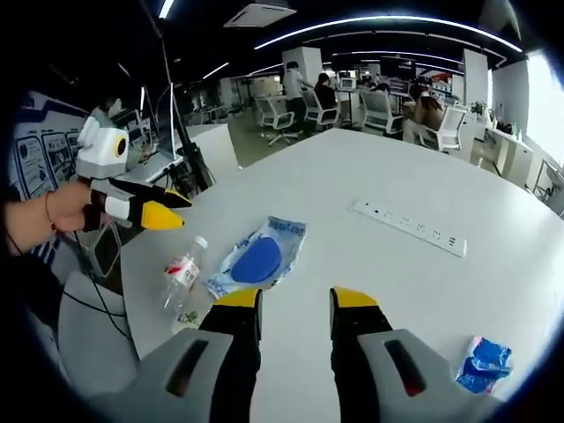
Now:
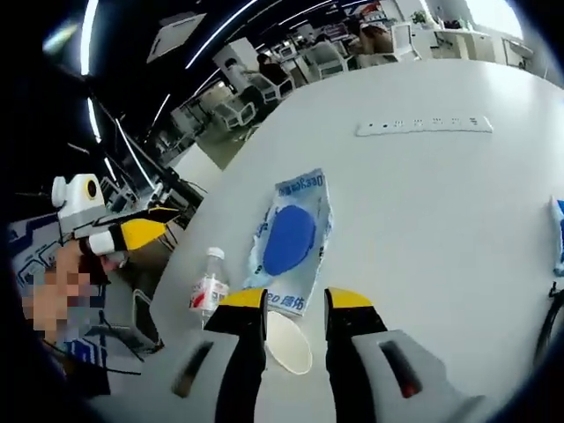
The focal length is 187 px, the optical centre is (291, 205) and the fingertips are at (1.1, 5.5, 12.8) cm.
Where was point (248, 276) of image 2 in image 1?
[216, 271]
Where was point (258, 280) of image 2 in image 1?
[223, 279]
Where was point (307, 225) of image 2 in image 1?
[275, 259]
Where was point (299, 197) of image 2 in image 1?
[280, 236]
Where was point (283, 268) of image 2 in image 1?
[244, 279]
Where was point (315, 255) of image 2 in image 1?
[268, 283]
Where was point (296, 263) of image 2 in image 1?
[254, 281]
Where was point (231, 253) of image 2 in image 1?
[212, 247]
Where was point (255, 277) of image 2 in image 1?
[221, 275]
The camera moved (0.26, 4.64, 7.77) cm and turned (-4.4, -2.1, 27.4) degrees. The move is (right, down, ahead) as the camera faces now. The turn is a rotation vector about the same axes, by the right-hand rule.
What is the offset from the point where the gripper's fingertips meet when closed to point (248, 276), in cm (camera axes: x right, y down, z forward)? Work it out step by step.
Match in image 1: (216, 271)
Lens distortion: too large to triangulate
Estimated depth ≈ 25.1 cm
Right of the camera ≈ -6.3 cm
Down from the camera ≈ 10.2 cm
Offset = (right, down, depth) - fingertips = (-6.3, 10.2, 25.1) - (1.1, 5.5, 12.8) = (-7.4, 4.7, 12.3) cm
Between the fingers? no
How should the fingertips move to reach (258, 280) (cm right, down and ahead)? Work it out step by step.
Match in image 1: (223, 279)
Lens distortion: too large to triangulate
Estimated depth ≈ 23.9 cm
Right of the camera ≈ -4.5 cm
Down from the camera ≈ 10.3 cm
Offset = (right, down, depth) - fingertips = (-4.5, 10.3, 23.9) - (1.1, 5.5, 12.8) = (-5.6, 4.8, 11.1) cm
Between the fingers? no
